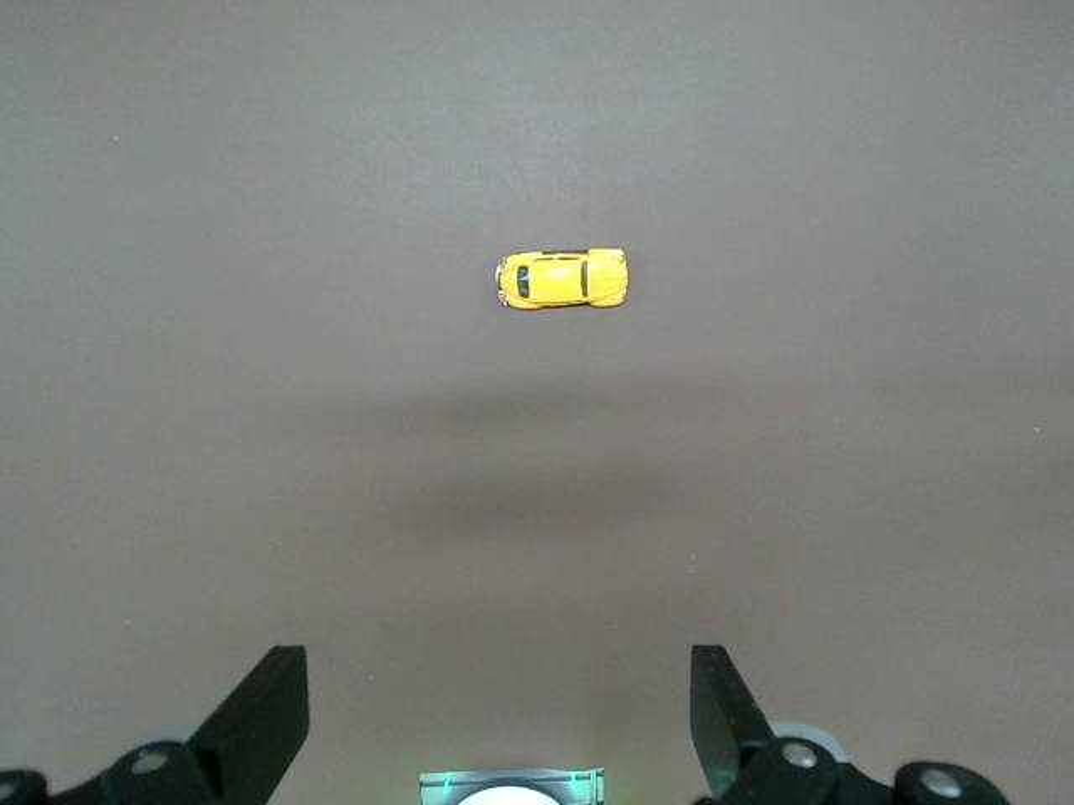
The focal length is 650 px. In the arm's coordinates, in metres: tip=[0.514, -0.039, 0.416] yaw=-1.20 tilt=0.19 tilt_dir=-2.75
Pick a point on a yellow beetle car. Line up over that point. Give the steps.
Yellow beetle car: at (564, 277)
Spot straight below the gripper: (527, 346)
Gap right in the picture ≈ 0.032 m
Gap up in the picture ≈ 0.061 m
Picture right, in the arm's axes = (cos(yaw), sin(yaw)) = (cos(-1.20), sin(-1.20)) = (0.362, -0.932)
Picture up, in the arm's axes = (-sin(yaw), cos(yaw)) = (0.932, 0.362)
Move = gap right · picture right + gap up · picture up = 0.032 · (0.362, -0.932) + 0.061 · (0.932, 0.362) = (0.068, -0.008) m
Goal = tip + move = (0.514, -0.039) + (0.068, -0.008) = (0.582, -0.047) m
Distance to move = √(0.068² + (-0.008)²) = 0.068 m
Already lined up (within 0.02 m)? 0.068 ≥ 0.02, so no
